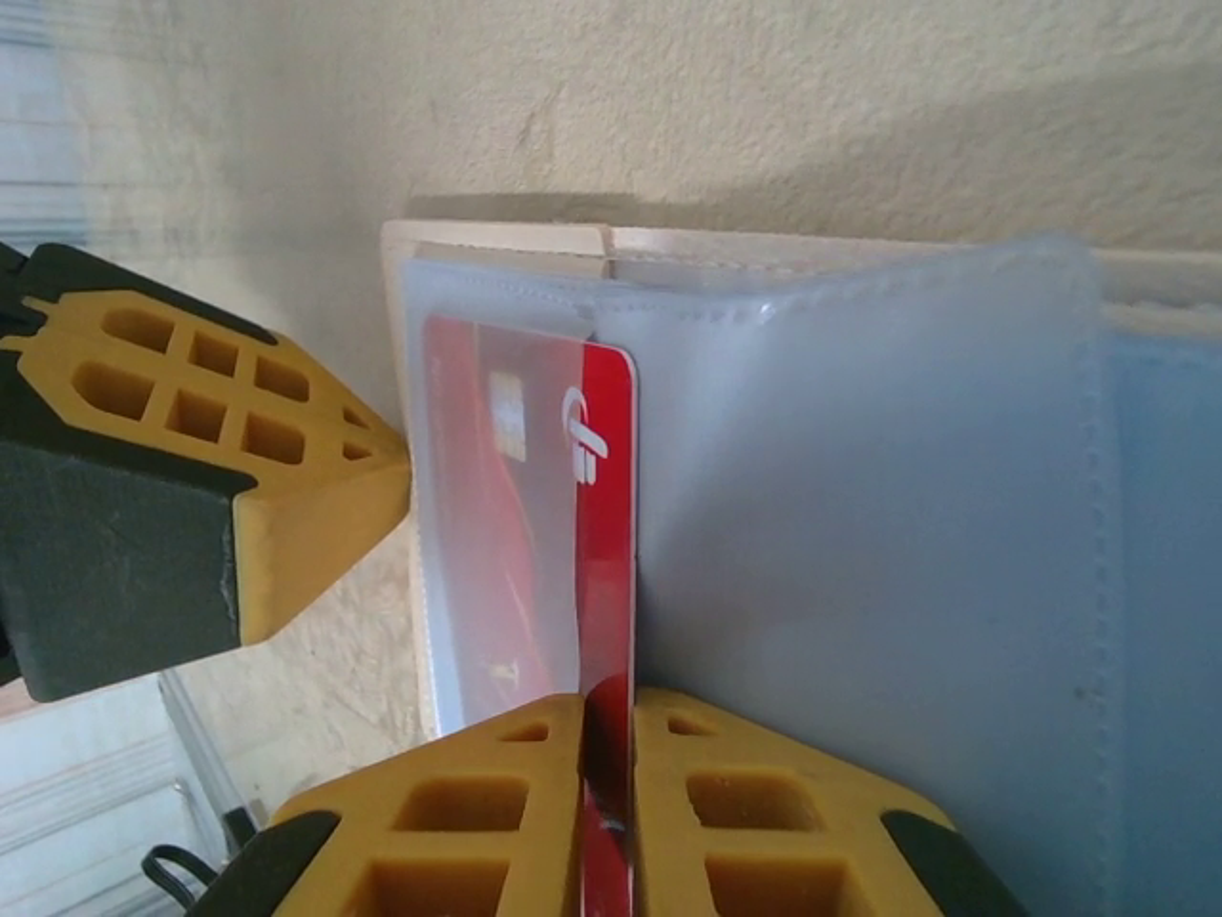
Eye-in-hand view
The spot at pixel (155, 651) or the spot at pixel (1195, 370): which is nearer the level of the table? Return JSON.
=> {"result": "spot at pixel (1195, 370)"}
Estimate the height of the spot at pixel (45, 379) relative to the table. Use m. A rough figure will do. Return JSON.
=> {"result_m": 0.05}
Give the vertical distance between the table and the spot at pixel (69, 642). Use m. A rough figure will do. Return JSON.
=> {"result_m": 0.05}
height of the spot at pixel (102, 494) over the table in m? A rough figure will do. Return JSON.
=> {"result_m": 0.05}
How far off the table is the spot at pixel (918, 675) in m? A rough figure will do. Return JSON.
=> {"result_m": 0.00}
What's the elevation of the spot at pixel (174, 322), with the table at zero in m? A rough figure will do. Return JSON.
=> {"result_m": 0.03}
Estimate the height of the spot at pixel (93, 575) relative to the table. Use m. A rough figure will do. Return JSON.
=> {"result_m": 0.05}
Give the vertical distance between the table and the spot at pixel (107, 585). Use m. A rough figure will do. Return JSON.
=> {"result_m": 0.05}
